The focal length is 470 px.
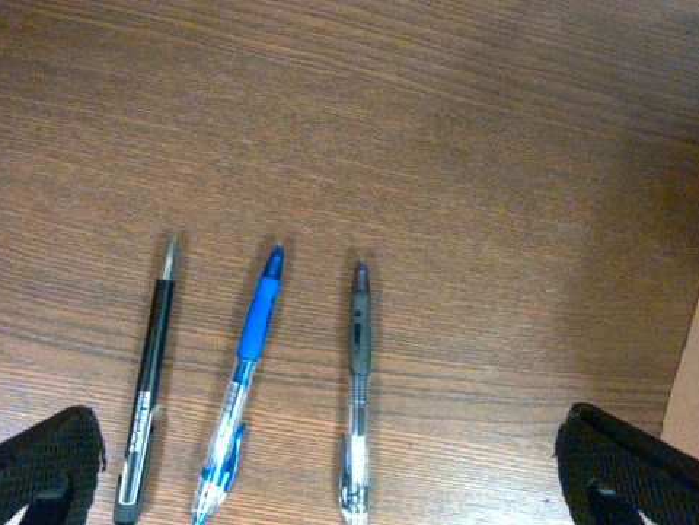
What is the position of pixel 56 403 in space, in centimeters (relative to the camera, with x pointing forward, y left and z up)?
(22.3, 14.2, -6.8)

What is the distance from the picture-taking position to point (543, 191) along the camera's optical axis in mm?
257

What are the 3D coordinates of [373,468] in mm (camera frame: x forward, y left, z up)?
(241, -12, -105)

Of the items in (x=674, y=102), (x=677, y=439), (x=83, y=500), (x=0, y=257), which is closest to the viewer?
(x=83, y=500)

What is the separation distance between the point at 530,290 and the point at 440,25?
150mm

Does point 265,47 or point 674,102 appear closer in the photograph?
point 265,47

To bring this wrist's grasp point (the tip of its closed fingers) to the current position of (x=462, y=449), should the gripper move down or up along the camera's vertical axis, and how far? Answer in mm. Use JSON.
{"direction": "down", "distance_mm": 64}

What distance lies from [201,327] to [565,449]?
181 mm

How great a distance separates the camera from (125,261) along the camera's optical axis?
0.230 meters

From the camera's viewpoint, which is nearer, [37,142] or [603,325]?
[37,142]

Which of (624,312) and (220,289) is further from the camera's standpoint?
(624,312)

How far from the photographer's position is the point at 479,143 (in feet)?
0.833

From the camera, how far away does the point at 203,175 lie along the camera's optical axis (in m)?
0.236

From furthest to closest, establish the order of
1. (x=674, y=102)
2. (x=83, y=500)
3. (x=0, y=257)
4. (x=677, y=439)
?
(x=674, y=102)
(x=677, y=439)
(x=0, y=257)
(x=83, y=500)

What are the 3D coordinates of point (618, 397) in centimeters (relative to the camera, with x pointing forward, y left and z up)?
(25.9, -14.6, -7.3)

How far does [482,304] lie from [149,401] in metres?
0.173

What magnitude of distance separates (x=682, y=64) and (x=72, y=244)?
1.126 ft

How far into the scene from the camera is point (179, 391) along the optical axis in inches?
9.07

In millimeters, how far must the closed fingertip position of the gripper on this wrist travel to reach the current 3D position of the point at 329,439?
154

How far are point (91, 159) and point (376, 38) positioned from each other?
0.158 meters

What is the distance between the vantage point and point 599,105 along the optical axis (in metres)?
0.263

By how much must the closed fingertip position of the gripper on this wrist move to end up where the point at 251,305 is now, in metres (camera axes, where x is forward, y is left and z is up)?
(0.141, 0.046, 0.012)

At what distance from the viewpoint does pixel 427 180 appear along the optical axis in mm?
250

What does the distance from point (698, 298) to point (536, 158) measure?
4.77 inches

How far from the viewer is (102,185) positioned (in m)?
0.229

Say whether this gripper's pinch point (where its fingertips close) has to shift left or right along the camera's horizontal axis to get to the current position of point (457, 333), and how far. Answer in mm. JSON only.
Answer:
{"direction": "right", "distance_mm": 60}

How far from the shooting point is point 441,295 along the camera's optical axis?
24.8 cm
